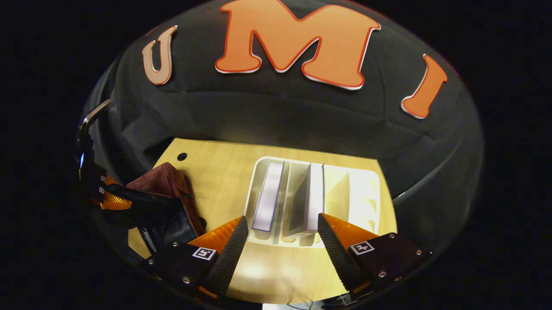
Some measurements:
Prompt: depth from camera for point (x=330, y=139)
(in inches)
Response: 19.5 in

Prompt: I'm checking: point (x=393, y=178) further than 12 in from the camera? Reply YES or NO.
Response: YES

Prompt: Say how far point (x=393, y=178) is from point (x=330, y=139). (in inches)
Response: 25.1 in

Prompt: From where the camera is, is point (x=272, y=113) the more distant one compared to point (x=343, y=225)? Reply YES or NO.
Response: YES

